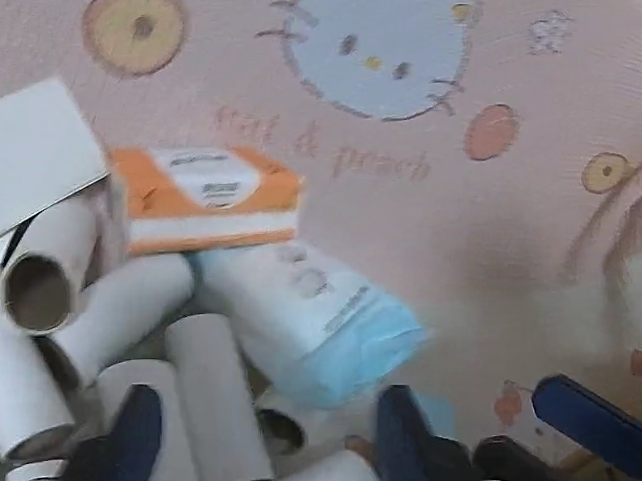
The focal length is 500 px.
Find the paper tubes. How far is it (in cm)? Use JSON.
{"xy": [207, 402], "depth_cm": 24.6}
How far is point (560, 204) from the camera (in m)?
0.52
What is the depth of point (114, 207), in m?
0.28
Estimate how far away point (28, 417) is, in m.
0.19
